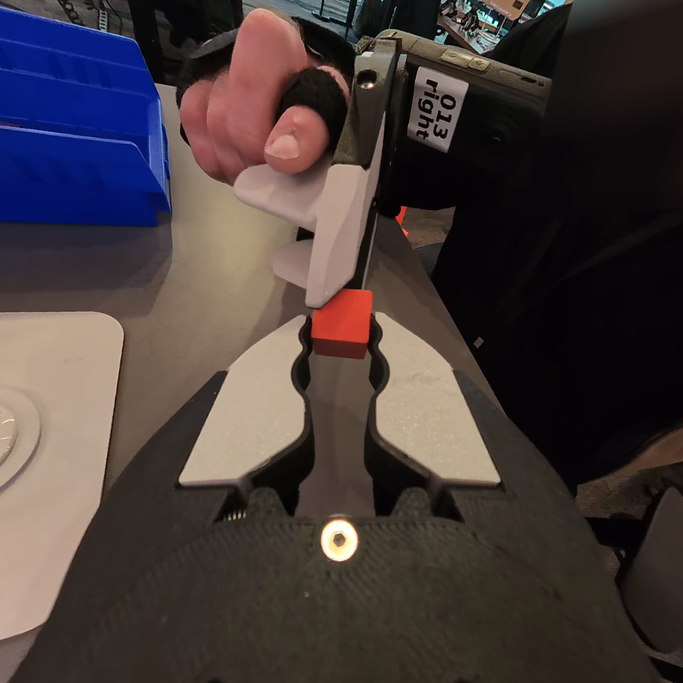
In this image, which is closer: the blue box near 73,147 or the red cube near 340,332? the red cube
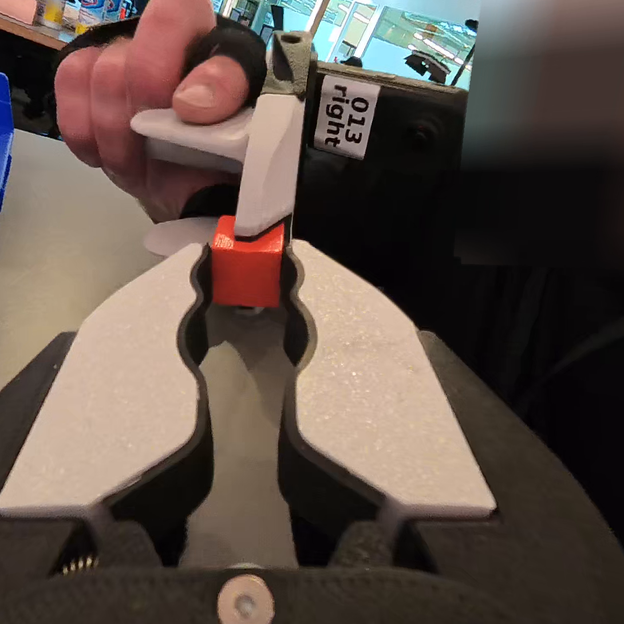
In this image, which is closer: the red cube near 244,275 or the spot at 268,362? the red cube near 244,275
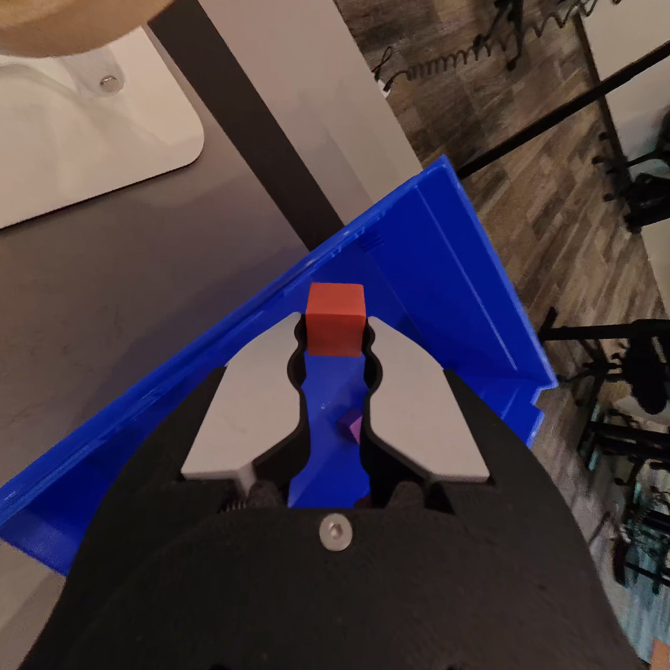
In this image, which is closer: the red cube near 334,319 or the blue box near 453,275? the red cube
